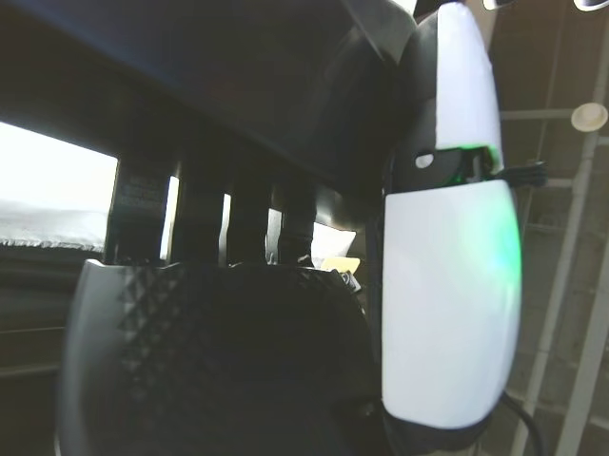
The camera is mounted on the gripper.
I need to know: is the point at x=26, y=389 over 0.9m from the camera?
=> no
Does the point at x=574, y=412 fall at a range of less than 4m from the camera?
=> yes
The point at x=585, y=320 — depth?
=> 1.77m
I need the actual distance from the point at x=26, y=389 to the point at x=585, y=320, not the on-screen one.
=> 2.39m
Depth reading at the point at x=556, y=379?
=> 1.83m
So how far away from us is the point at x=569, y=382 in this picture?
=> 1.80m
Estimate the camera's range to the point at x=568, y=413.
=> 1.80m
